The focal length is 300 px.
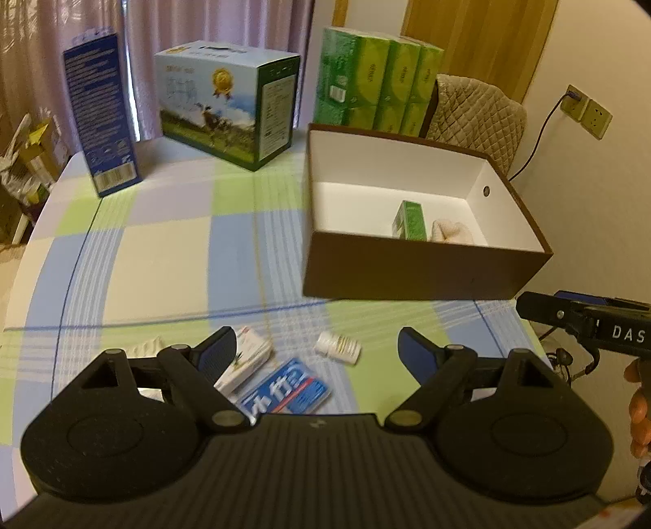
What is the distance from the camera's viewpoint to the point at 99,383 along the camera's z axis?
0.070 m

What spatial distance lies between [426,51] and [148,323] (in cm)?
65.3

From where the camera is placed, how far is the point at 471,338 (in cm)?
36.9

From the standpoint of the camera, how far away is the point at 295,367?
292mm

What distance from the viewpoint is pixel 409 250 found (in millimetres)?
314

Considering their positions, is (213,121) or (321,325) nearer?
(321,325)

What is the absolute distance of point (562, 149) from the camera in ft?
2.086

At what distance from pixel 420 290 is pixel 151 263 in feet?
1.205

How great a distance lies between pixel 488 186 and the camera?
0.491 meters

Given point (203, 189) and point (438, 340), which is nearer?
point (438, 340)

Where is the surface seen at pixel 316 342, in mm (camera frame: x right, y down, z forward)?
(-2, 99, 347)

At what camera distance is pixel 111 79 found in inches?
12.47

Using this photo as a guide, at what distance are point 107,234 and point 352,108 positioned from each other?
461 millimetres

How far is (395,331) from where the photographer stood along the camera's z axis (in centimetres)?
36.8

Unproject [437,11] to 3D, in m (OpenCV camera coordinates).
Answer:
(0.275, -0.566, 0.485)

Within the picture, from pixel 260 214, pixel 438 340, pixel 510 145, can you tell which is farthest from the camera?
pixel 510 145

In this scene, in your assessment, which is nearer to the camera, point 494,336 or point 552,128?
point 494,336

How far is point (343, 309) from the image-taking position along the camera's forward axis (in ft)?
1.247

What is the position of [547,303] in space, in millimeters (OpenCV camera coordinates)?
(144, 29, 148)

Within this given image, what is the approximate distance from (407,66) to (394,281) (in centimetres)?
40.8

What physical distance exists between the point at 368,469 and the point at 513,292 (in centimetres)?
46.9

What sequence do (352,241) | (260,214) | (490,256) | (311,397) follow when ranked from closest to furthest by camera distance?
(311,397)
(352,241)
(490,256)
(260,214)

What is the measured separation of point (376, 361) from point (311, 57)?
133.9 cm
